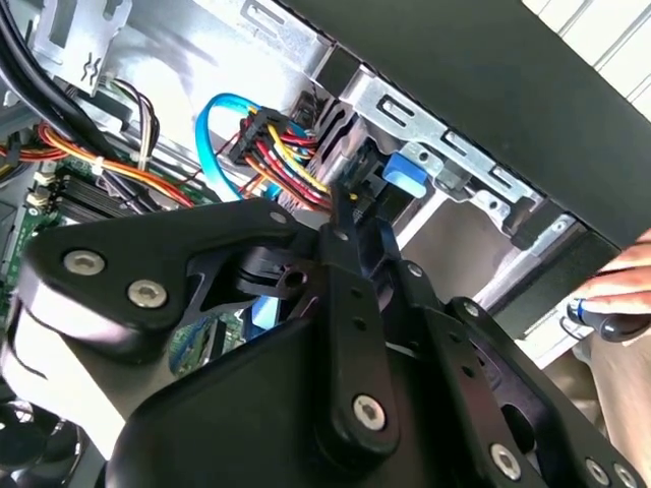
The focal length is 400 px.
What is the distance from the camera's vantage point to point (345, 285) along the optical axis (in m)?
0.10

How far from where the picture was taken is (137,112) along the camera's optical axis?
0.918 feet

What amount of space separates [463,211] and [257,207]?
159 mm

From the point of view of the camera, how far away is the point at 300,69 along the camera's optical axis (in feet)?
0.39

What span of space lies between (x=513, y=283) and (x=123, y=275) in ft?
0.47

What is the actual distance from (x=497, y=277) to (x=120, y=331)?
143 millimetres

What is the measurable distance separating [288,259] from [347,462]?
5.7 cm

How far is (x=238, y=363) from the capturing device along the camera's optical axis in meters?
0.07

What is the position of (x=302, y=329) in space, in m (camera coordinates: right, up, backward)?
(-0.005, -0.019, -0.086)

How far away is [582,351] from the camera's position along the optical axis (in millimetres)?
456

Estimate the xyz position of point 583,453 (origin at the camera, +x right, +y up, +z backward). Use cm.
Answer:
(5.1, -4.2, -7.9)

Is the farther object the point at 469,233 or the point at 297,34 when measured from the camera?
the point at 469,233

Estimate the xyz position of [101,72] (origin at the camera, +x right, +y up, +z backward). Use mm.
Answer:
(-119, 90, -213)

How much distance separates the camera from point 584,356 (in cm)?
45.9

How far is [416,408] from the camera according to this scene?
7.9 centimetres

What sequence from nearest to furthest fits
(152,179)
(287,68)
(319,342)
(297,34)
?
(319,342) < (297,34) < (152,179) < (287,68)

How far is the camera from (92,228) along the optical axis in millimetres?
78

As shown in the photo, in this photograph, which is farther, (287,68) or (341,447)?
(287,68)

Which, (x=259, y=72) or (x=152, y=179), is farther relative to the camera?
(x=259, y=72)

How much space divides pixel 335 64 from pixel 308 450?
101 mm

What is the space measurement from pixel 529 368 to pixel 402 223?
0.08 meters

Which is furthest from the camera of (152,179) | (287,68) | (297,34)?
(287,68)

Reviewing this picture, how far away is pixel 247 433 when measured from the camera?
0.200 ft
